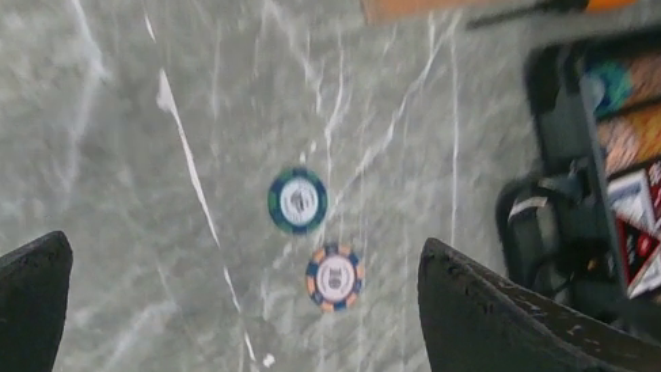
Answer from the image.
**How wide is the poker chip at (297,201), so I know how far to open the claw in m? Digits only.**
0.039

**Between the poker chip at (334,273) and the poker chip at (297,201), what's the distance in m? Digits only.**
0.052

